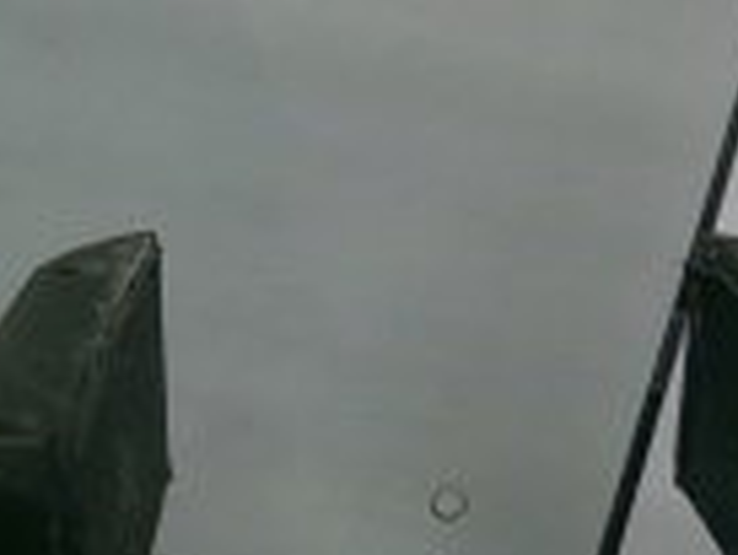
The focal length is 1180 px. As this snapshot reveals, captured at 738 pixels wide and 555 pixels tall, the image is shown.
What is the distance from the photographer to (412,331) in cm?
15.1

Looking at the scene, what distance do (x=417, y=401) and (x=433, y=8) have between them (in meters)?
0.069

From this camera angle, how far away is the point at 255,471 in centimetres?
14.0

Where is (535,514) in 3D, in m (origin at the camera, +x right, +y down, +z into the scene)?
(0.018, 0.026, 0.128)

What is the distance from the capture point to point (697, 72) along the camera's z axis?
6.65 inches

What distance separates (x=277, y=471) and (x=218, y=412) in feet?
0.042

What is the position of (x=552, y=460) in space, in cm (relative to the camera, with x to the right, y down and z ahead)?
(2.1, 2.1, 13.3)

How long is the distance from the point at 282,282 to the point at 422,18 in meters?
0.051

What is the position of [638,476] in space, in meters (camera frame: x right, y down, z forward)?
(0.029, 0.022, 0.127)

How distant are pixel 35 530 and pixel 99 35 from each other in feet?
0.455

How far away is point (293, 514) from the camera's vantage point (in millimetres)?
134

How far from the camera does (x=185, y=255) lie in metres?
0.165

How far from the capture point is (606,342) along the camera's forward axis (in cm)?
14.3

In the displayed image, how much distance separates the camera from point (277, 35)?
186mm

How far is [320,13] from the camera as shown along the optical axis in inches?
7.34

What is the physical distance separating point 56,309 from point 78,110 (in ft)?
0.360

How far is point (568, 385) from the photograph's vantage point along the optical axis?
140 mm
